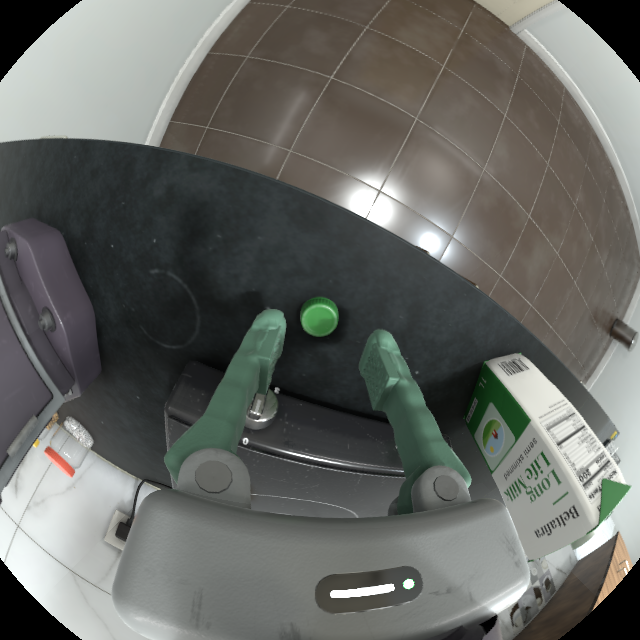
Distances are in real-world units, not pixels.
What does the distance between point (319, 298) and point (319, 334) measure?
0.025 metres

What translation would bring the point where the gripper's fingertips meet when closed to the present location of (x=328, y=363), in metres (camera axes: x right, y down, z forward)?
(0.004, 0.022, 0.059)

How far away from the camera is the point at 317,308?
0.526 feet

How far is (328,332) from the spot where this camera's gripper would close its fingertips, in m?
0.034

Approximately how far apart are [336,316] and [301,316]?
0.024 meters

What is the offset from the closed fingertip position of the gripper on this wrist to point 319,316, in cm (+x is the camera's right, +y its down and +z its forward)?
(-0.3, -1.6, 2.8)

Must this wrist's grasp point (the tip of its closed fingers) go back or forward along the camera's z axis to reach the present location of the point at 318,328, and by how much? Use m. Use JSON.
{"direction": "forward", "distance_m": 0.032}

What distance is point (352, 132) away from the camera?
30.02 inches

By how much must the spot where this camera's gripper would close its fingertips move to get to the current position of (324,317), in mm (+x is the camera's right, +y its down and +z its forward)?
(1, -15, 28)

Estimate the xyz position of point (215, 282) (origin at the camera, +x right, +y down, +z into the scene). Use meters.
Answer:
(-0.076, -0.027, 0.161)

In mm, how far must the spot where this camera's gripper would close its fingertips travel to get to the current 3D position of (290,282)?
53

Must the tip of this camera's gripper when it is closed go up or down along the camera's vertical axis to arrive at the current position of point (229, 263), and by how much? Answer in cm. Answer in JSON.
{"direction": "up", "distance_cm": 5.3}

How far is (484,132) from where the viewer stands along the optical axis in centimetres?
70.6

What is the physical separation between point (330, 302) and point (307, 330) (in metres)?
0.025

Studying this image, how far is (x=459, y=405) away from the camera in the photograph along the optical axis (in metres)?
0.226

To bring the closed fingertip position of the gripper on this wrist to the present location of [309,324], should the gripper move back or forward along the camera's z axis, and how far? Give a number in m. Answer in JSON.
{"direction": "forward", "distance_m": 0.031}

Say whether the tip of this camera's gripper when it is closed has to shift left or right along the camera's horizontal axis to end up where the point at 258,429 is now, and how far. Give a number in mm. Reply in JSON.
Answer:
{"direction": "left", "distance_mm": 48}

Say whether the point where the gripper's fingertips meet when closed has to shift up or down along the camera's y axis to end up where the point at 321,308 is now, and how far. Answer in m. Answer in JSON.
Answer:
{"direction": "up", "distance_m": 0.021}

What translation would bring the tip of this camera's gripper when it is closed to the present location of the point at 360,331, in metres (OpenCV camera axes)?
(0.028, -0.005, 0.046)

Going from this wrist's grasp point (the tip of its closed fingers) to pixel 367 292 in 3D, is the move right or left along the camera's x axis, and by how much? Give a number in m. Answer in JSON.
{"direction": "right", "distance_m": 0.031}
